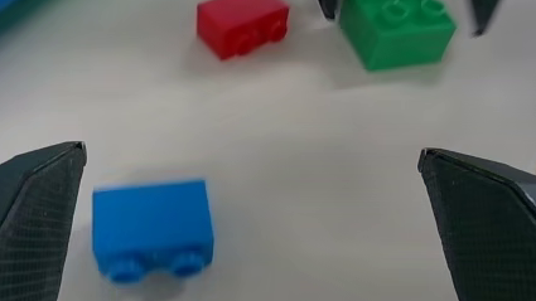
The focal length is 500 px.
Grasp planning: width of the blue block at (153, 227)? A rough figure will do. roughly 31 mm
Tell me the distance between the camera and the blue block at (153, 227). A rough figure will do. roughly 132 mm
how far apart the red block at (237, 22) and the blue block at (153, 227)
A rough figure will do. roughly 95 mm
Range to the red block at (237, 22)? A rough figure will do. roughly 193 mm
